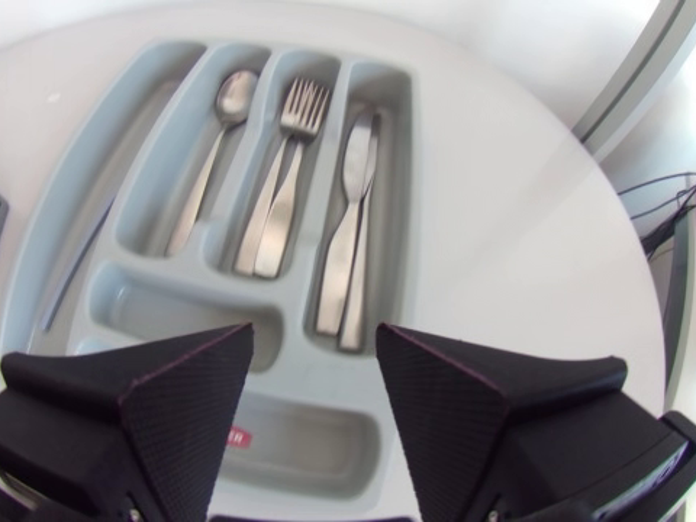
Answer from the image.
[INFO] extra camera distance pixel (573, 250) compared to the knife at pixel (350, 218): 5 centimetres
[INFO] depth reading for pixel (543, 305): 26 centimetres
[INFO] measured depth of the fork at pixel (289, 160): 26 centimetres
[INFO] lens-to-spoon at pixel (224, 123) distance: 27 centimetres
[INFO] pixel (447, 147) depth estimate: 31 centimetres
